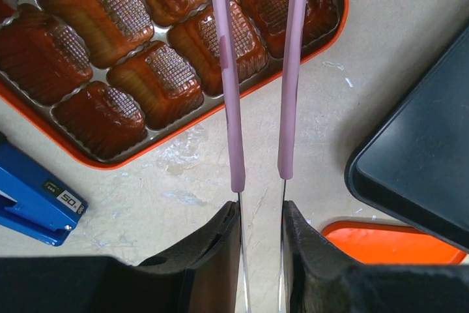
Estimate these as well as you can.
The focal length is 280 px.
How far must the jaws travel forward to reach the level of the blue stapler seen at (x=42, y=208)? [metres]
0.042 m
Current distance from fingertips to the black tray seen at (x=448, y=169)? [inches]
8.5 in
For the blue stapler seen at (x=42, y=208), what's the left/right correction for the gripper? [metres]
Left 0.186 m
